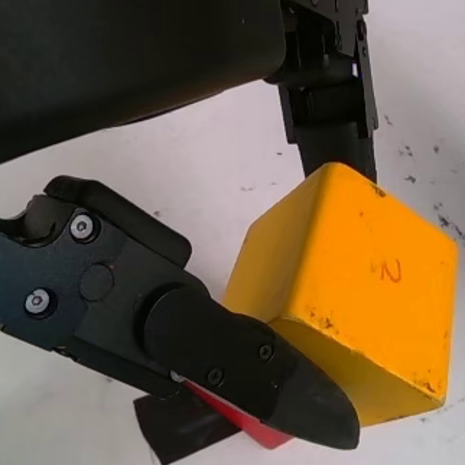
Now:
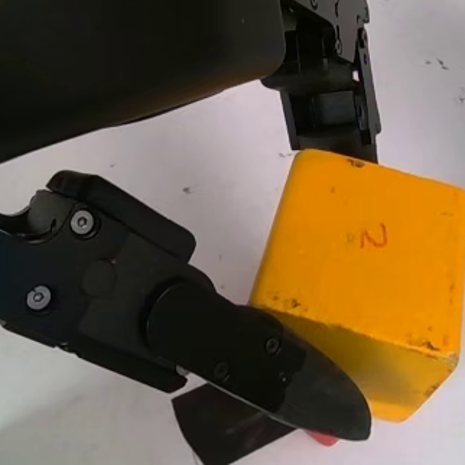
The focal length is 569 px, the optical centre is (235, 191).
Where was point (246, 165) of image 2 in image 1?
[213, 196]
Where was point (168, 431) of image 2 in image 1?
[128, 427]
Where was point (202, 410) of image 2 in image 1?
[159, 411]
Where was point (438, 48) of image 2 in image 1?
[386, 106]
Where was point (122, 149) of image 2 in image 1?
[102, 171]
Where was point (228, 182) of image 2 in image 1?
[196, 210]
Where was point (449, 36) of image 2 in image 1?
[396, 96]
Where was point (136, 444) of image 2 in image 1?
[99, 438]
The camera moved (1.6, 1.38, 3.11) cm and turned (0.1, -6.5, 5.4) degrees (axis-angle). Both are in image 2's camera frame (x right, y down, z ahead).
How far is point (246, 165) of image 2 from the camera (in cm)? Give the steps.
In image 1: (213, 196)
Lens distortion: small
Corrected for the turn = (213, 196) rotated by (-0.1, 6.5, -5.4) degrees = (278, 196)
Shift in x = 278 - 246 = 32 px
Pixels from centre = 278 - 235 = 43 px
Depth = (focal length * move right - pixels from centre * move ahead) / shift = (569 * 1.6 - 43 * 3.11) / 32 = (910.4 - 133.73) / 32 = 776.67 / 32 = 24.3 cm
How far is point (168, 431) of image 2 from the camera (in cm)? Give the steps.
In image 1: (128, 427)
Lens distortion: small
Corrected for the turn = (128, 427) rotated by (-0.1, 6.5, -5.4) degrees = (216, 431)
Shift in x = 216 - 168 = 48 px
Pixels from centre = 216 - 235 = -19 px
Depth = (focal length * move right - pixels from centre * move ahead) / shift = (569 * 1.6 - (-19) * 3.11) / 48 = (910.4 - (-59.09)) / 48 = 969.49 / 48 = 20.2 cm
